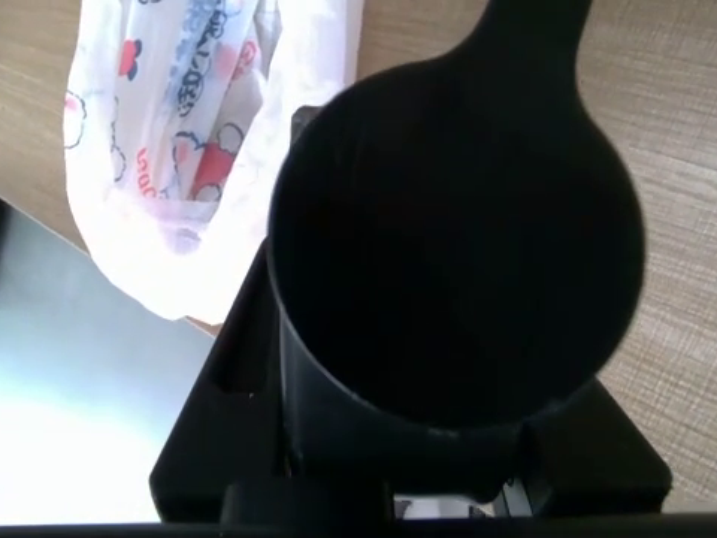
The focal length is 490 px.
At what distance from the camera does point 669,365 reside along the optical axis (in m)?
0.243

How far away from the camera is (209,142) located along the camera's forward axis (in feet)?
1.216

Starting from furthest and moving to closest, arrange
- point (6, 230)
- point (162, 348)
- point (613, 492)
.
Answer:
point (6, 230)
point (162, 348)
point (613, 492)

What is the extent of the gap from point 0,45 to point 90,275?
1025 mm

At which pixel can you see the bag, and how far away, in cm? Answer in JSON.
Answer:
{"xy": [175, 135], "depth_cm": 37.4}

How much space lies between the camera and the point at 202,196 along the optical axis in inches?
14.46

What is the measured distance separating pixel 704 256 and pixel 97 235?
33.3 centimetres

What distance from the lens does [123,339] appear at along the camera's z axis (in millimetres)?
1347

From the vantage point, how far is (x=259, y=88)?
13.72 inches

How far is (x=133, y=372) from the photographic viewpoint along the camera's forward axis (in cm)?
132.6

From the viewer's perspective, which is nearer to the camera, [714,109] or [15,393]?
[714,109]

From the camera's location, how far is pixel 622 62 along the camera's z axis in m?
0.258

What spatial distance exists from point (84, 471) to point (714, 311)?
164.4 cm

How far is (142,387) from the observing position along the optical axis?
1.311 m

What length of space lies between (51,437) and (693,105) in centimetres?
178.8

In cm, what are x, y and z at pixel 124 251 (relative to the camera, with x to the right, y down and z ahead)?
(-14.3, -1.1, 28.9)

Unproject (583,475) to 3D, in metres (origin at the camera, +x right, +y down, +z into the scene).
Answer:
(0.033, 0.030, 0.072)

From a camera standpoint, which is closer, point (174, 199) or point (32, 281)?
point (174, 199)
